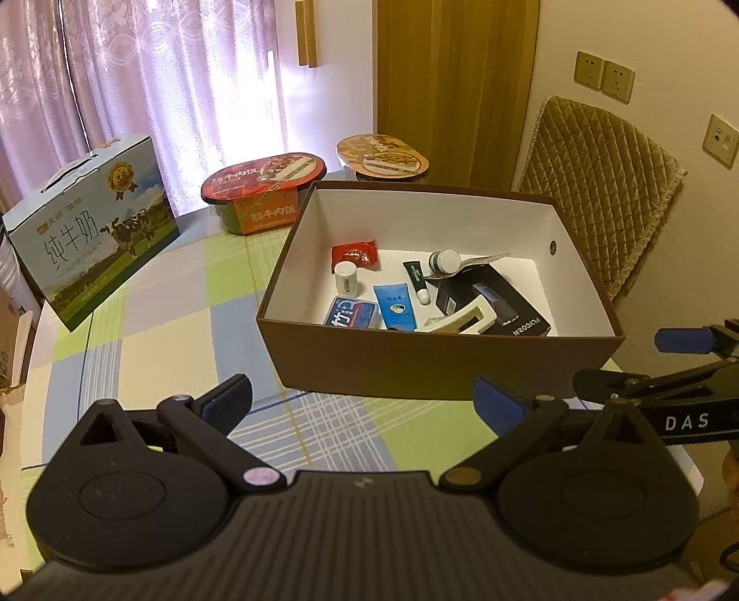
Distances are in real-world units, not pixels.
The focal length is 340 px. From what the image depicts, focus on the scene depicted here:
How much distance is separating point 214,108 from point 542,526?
1.488 metres

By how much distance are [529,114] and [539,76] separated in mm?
127

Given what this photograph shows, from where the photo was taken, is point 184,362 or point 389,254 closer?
point 184,362

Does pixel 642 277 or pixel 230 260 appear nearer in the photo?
pixel 230 260

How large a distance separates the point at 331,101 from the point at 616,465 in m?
1.005

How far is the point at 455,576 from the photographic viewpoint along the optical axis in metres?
0.036

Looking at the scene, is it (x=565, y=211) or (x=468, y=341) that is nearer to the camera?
(x=468, y=341)

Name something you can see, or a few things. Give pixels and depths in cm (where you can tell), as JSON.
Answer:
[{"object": "blue tube", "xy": [395, 305], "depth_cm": 43.0}, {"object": "milk carton box", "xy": [93, 241], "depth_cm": 39.9}, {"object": "red sachet", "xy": [354, 255]}, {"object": "blue pack", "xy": [349, 313], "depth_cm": 39.6}, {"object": "cream hair clip", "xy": [462, 319], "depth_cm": 34.8}, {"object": "dark tube", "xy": [416, 278], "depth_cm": 46.1}]

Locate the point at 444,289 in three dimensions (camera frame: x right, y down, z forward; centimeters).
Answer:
(9.8, -0.7, 41.1)

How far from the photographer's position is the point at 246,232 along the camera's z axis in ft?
1.808

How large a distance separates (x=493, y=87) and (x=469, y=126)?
13.0 centimetres

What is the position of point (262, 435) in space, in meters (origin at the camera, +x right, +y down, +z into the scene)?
(-0.105, 0.146, 0.327)

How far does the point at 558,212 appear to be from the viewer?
408 mm

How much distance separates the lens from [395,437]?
325 mm

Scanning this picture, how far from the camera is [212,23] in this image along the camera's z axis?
0.897 meters

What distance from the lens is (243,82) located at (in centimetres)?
112.0

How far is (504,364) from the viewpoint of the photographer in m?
0.290

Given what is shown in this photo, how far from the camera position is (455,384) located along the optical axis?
12.74 inches
